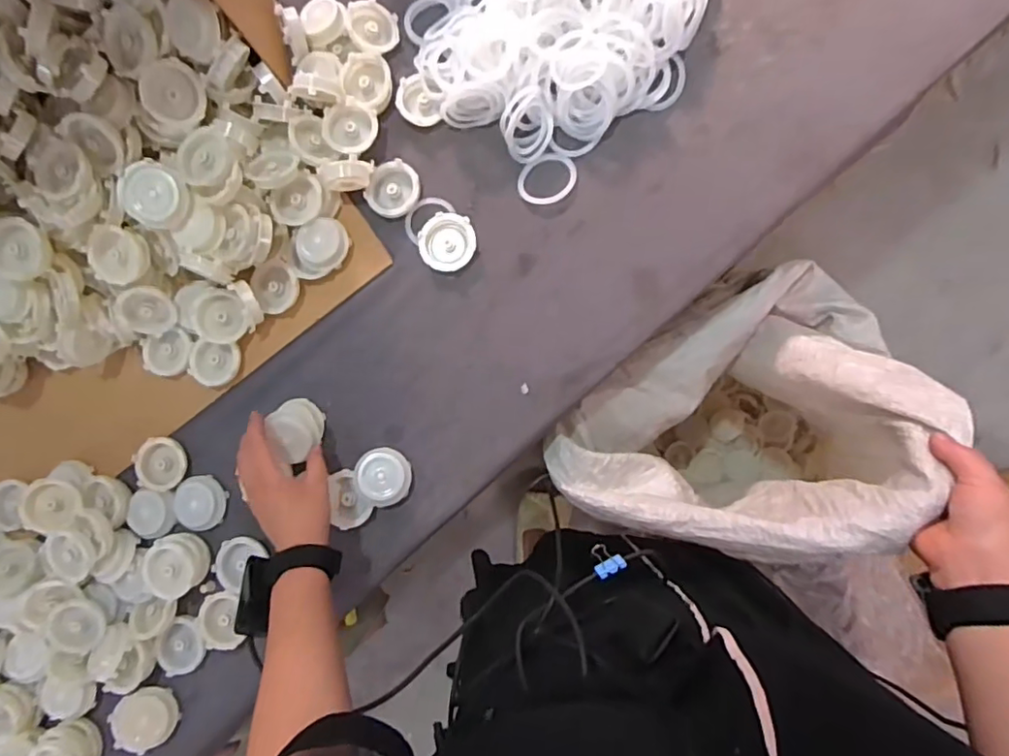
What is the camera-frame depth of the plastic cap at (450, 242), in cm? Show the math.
Opposite edges: (415, 242), (476, 242)
True size across the line of sight ≈ 6.4 cm
Size in pixels = 476 − 415 = 61 px
Focal length ≈ 580 px
Depth = focal length × true size / size in pixels = 580 × 6.4 / 61 = 60.9 cm
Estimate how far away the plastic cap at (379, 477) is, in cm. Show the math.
Opposite edges: (382, 447), (382, 508)
True size across the line of sight ≈ 6.3 cm
Size in pixels = 508 − 447 = 61 px
Depth = focal length × true size / size in pixels = 580 × 6.3 / 61 = 59.9 cm
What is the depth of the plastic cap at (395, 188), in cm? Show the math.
Opposite edges: (392, 159), (392, 219)
True size across the line of sight ≈ 6.4 cm
Size in pixels = 219 − 159 = 60 px
Depth = focal length × true size / size in pixels = 580 × 6.4 / 60 = 61.9 cm
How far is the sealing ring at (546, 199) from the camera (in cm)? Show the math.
Opposite edges: (517, 178), (577, 178)
True size across the line of sight ≈ 6.2 cm
Size in pixels = 577 − 517 = 60 px
Depth = focal length × true size / size in pixels = 580 × 6.2 / 60 = 59.9 cm
